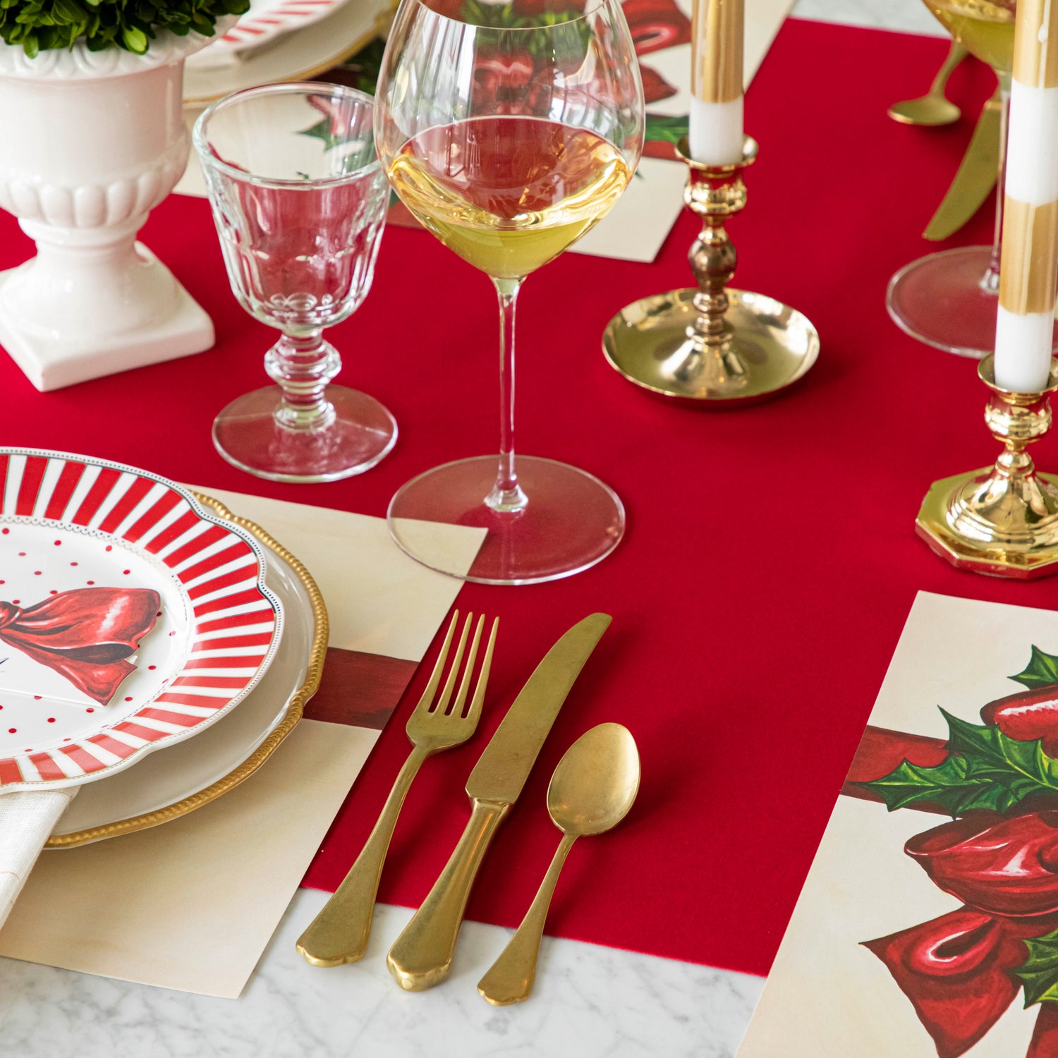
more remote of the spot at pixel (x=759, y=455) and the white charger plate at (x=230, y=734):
The spot at pixel (x=759, y=455).
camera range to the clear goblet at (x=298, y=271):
0.967 m.
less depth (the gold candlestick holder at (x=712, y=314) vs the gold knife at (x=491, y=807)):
The gold knife.
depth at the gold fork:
0.825 m.
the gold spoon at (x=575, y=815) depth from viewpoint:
0.798 m.
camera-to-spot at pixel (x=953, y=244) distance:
1.166 m.
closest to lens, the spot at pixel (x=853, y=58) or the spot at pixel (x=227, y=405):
The spot at pixel (x=227, y=405).
